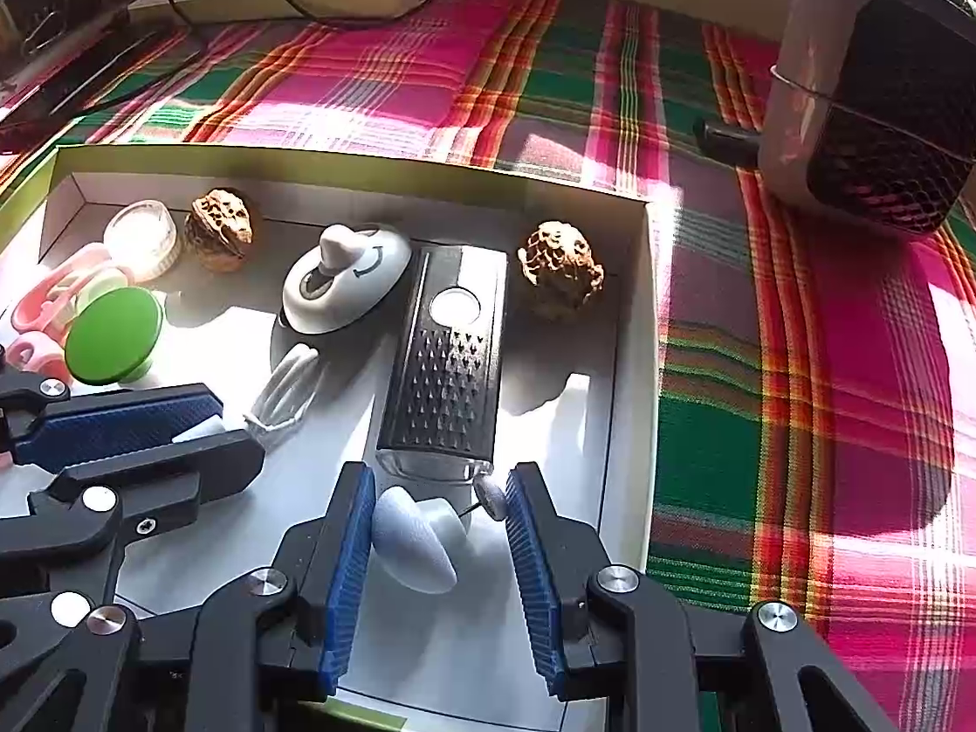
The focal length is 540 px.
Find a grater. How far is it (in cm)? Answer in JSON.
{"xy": [445, 379], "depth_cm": 12.9}
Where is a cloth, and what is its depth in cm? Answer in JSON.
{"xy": [862, 459], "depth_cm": 13.5}
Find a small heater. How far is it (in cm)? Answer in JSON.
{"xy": [872, 139], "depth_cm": 15.0}
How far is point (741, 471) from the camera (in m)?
0.137
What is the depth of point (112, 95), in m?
0.284
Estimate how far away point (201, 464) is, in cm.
11.7
